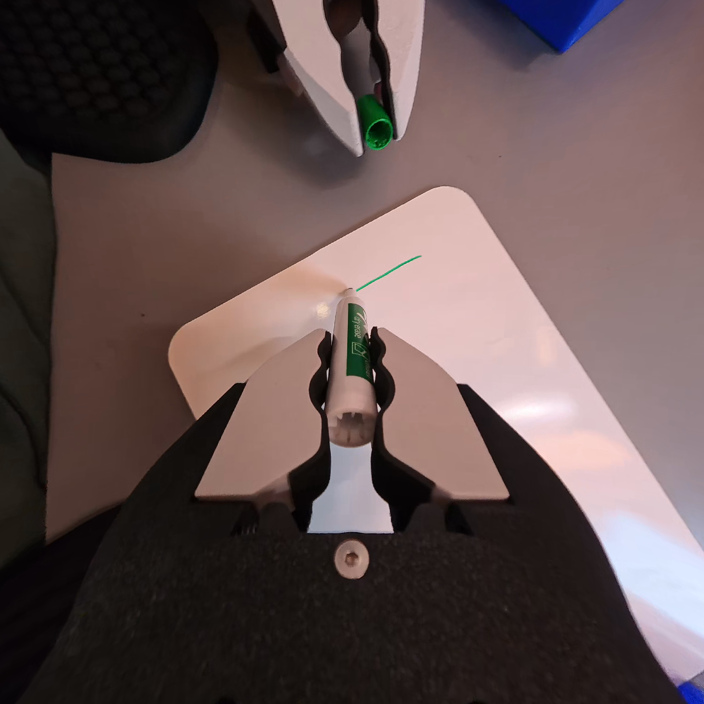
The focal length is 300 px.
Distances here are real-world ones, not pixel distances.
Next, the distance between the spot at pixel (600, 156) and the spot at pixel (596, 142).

0.01m.

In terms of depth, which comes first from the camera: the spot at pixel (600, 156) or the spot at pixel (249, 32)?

The spot at pixel (249, 32).

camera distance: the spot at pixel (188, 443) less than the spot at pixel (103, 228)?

Yes.

